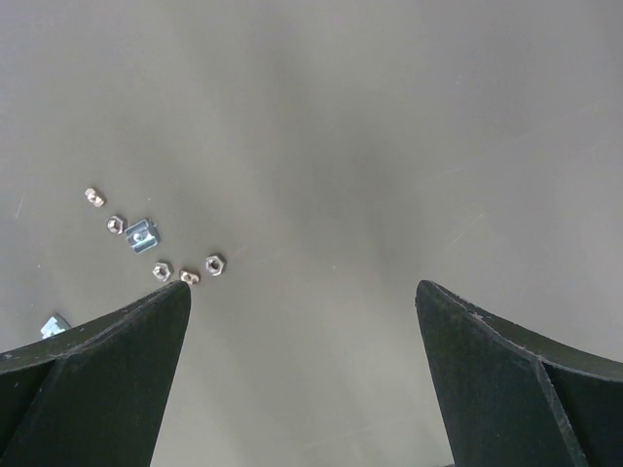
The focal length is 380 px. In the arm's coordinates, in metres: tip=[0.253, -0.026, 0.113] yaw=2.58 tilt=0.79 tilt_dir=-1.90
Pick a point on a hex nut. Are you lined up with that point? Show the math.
Hex nut: pixel (115, 224)
Spot straight below the gripper: (338, 251)
Error right in the image ≈ -0.164 m
Error up in the image ≈ 0.014 m
Image right, in the arm's axes = (cos(yaw), sin(yaw)) = (cos(2.58), sin(2.58)) = (-0.846, 0.533)
Image up, in the arm's axes = (-sin(yaw), cos(yaw)) = (-0.533, -0.846)
Move = error right × image right + error up × image up = -0.164 × (-0.846, 0.533) + 0.014 × (-0.533, -0.846) = (0.131, -0.099) m
New position = tip + move = (0.253, -0.026) + (0.131, -0.099) = (0.384, -0.125) m
Length of the move = √(0.131² + (-0.099)²) = 0.164 m
Lined up (within 0.02 m)? 0.164 ≥ 0.02, so no
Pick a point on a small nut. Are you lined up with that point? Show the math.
Small nut: pixel (215, 263)
Spot straight below the gripper: (338, 251)
Error right in the image ≈ -0.086 m
Error up in the image ≈ -0.012 m
Image right, in the arm's axes = (cos(yaw), sin(yaw)) = (cos(2.58), sin(2.58)) = (-0.846, 0.533)
Image up, in the arm's axes = (-sin(yaw), cos(yaw)) = (-0.533, -0.846)
Move = error right × image right + error up × image up = -0.086 × (-0.846, 0.533) + (-0.012) × (-0.533, -0.846) = (0.079, -0.036) m
New position = tip + move = (0.253, -0.026) + (0.079, -0.036) = (0.332, -0.062) m
Length of the move = √(0.079² + (-0.036)²) = 0.087 m
Lined up (within 0.02 m)? 0.087 ≥ 0.02, so no
